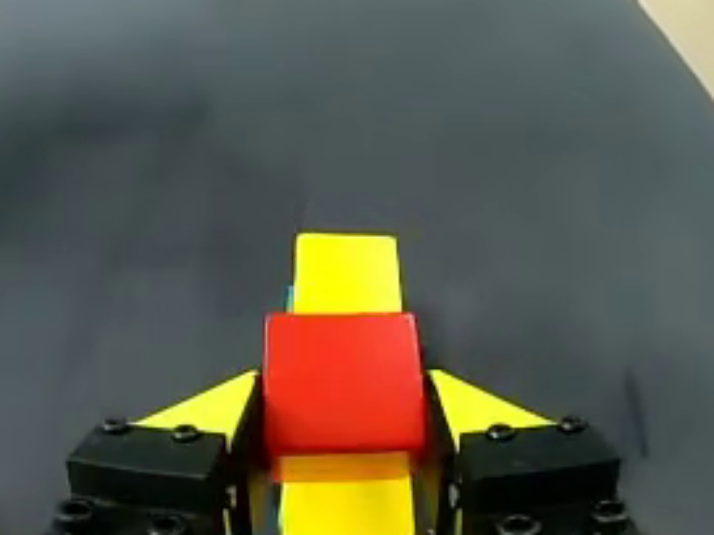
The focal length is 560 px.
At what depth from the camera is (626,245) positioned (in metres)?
0.29

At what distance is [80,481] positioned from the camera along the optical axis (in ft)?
0.23

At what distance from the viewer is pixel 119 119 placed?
31.3 cm

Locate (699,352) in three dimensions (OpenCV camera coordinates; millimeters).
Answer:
(178, 52, 251)

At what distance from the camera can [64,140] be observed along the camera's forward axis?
0.980 ft

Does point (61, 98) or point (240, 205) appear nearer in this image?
point (240, 205)

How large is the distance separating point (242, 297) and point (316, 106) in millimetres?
142

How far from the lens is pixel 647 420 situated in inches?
9.05

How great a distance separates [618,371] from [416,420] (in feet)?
0.62

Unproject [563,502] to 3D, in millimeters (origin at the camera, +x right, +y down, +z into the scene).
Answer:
(30, 36, 73)

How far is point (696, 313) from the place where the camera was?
0.872 ft

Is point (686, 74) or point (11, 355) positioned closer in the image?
point (11, 355)

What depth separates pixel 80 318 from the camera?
0.777ft

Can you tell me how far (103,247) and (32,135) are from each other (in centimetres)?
11.0

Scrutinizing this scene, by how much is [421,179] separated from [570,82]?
0.17 m

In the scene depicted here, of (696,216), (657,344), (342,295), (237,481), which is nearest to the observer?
(237,481)

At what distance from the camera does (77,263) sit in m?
0.25

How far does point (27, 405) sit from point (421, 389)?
0.635 ft

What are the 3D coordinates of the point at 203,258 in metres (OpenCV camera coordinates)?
(-0.074, -0.003, 0.263)

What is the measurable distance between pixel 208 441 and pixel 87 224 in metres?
0.23

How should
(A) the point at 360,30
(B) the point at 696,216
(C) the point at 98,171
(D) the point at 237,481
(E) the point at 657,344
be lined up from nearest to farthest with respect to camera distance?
(D) the point at 237,481, (E) the point at 657,344, (C) the point at 98,171, (B) the point at 696,216, (A) the point at 360,30

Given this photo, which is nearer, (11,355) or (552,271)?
(11,355)

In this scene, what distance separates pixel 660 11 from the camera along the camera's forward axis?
2.09 m
